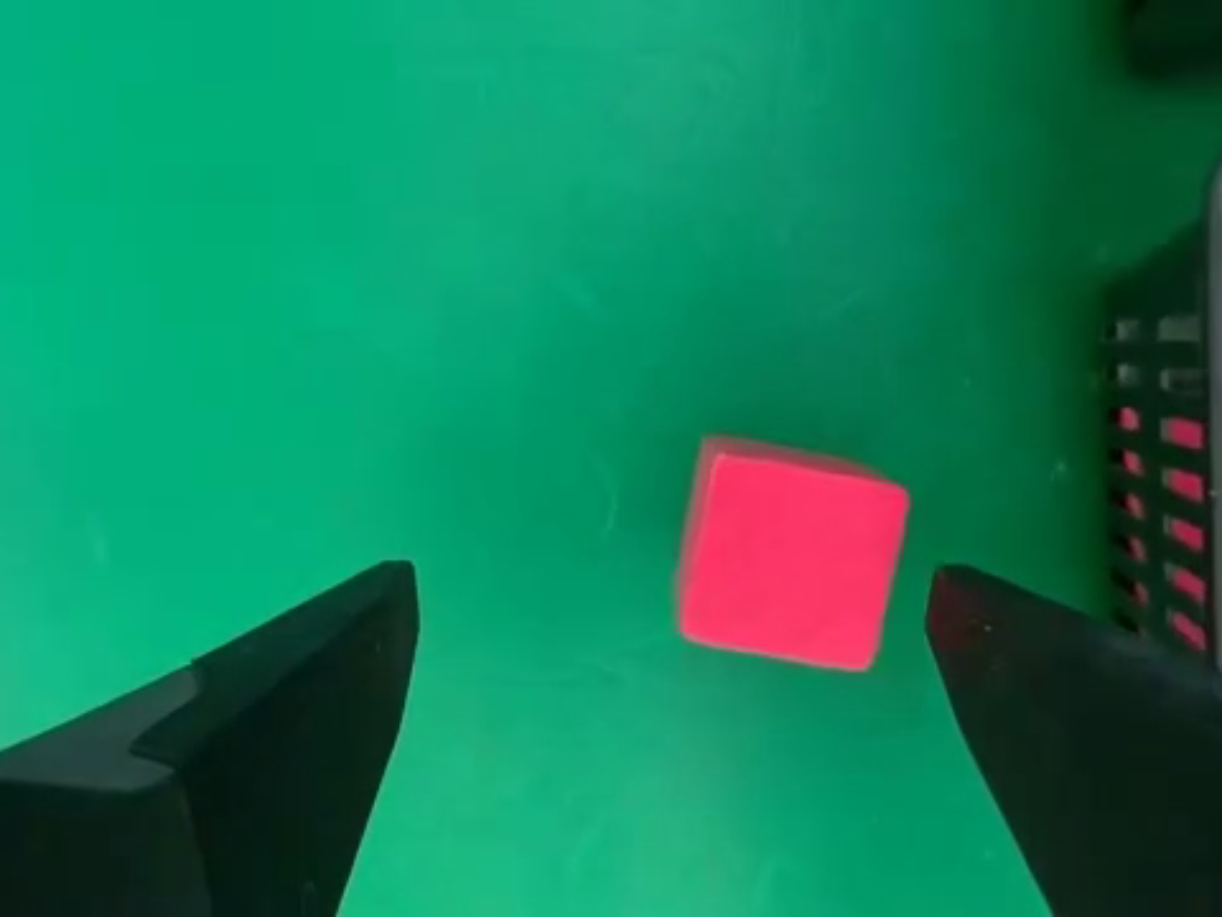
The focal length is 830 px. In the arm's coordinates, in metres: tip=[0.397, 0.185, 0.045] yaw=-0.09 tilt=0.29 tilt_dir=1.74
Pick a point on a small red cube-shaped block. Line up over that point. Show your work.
Small red cube-shaped block: at (793, 554)
Where the gripper would land: (680, 590)
Error right in the image ~ 0.016 m
Error up in the image ~ 0.005 m
Image right, in the arm's axes = (cos(yaw), sin(yaw)) = (cos(-0.09), sin(-0.09)) = (0.996, -0.090)
Image up, in the arm's axes = (-sin(yaw), cos(yaw)) = (0.090, 0.996)
Move = error right * image right + error up * image up = 0.016 * (0.996, -0.090) + 0.005 * (0.090, 0.996) = (0.016, 0.004) m
New position = tip + move = (0.397, 0.185) + (0.016, 0.004) = (0.413, 0.189) m
Distance to move = sqrt(0.016**2 + 0.004**2) = 0.016 m
Lined up before moving (within 0.02 m)? 0.016 < 0.02, so yes
